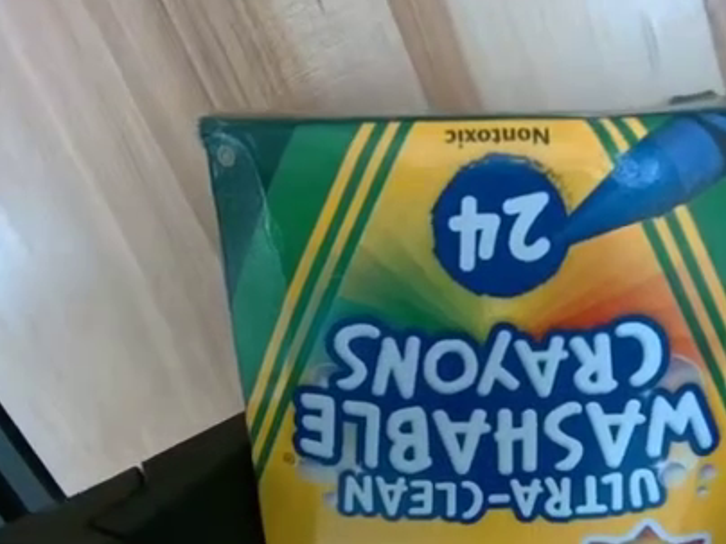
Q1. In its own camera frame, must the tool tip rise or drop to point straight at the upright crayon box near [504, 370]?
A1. up

